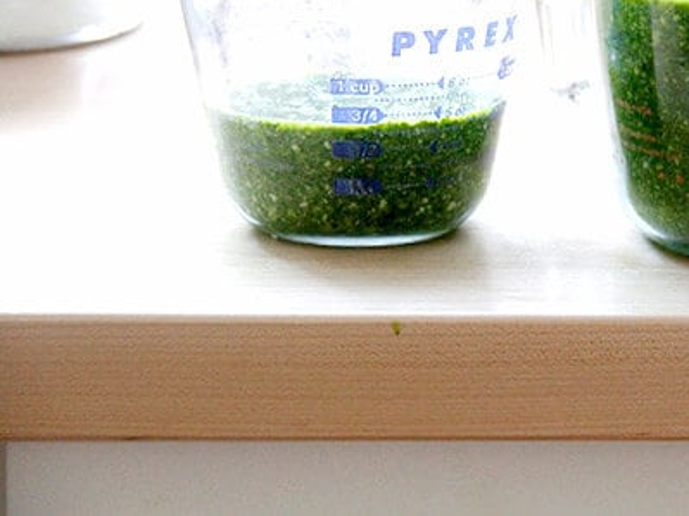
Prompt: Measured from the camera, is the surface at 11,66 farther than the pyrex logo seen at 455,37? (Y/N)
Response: Y

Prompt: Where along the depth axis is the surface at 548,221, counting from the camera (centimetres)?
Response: about 98.9 centimetres

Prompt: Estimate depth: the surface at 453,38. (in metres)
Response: about 0.930 metres

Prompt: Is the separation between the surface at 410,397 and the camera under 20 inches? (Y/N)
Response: N

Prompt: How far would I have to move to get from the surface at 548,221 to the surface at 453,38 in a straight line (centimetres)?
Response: about 8.7 centimetres

